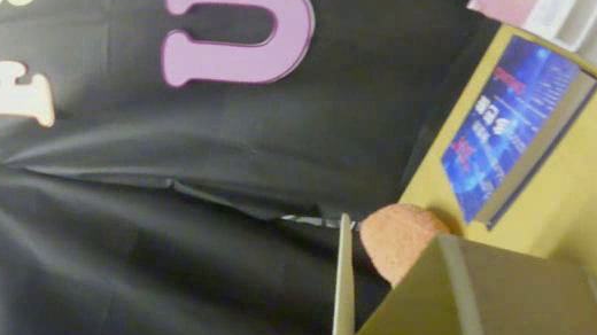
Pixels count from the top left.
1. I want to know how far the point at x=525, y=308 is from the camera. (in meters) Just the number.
0.192
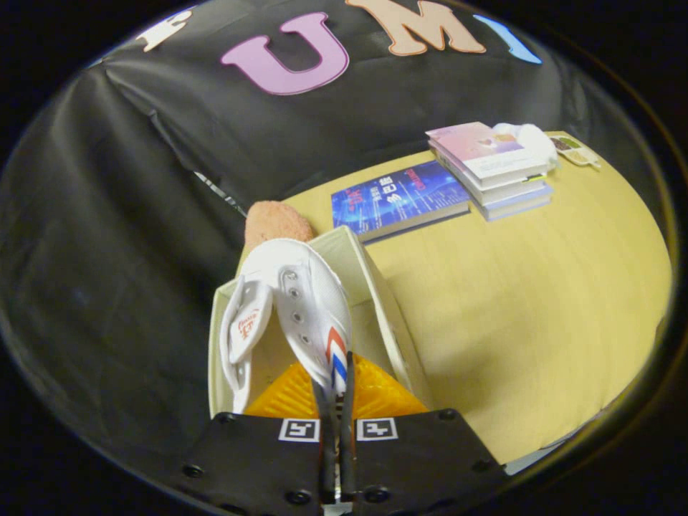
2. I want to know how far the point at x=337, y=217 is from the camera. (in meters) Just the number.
0.469
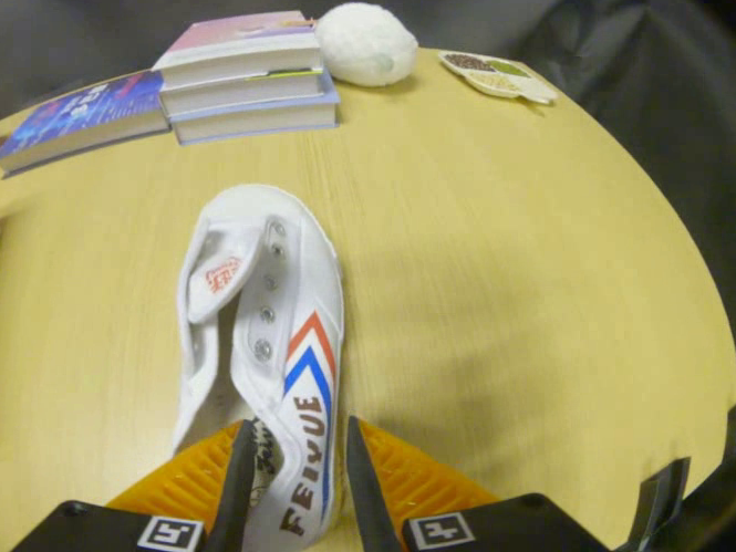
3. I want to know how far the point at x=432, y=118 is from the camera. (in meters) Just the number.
0.370
